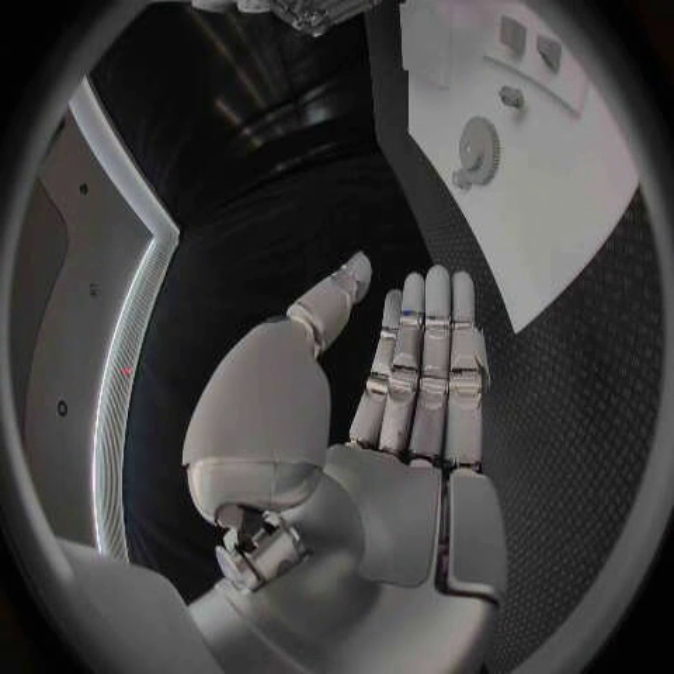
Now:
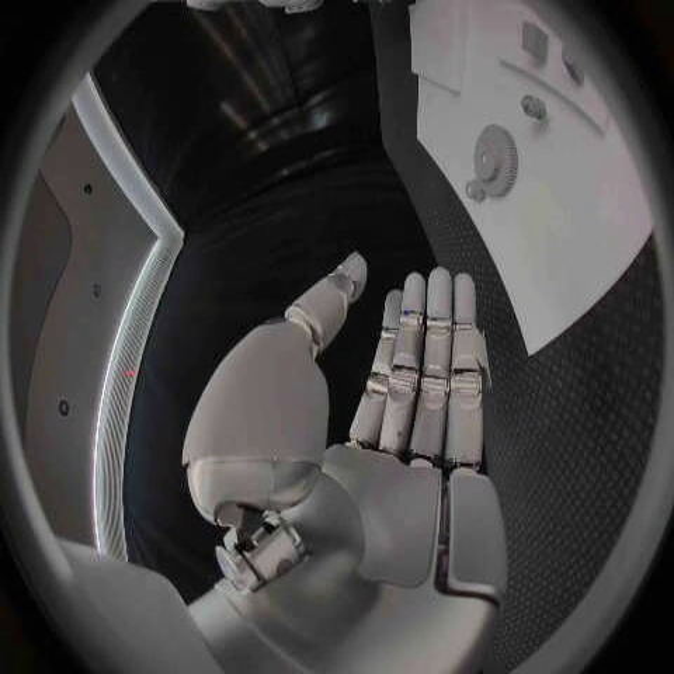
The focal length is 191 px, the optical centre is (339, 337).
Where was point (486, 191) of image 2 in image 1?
[471, 180]
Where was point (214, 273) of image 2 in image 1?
[210, 269]
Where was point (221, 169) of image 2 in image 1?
[216, 166]
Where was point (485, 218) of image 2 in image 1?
[471, 206]
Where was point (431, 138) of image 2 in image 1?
[420, 131]
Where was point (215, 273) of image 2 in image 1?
[211, 269]
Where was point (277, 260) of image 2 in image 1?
[273, 255]
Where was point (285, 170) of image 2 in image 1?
[280, 165]
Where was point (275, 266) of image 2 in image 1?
[271, 261]
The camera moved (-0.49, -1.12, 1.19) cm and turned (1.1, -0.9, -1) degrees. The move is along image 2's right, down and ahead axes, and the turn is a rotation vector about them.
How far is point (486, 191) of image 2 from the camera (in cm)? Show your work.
In image 1: (471, 180)
Lens distortion: too large to triangulate
Depth by eye: about 14.8 cm
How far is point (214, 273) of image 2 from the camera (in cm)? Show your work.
In image 1: (210, 269)
Lens distortion: too large to triangulate
Depth by eye: about 108.7 cm
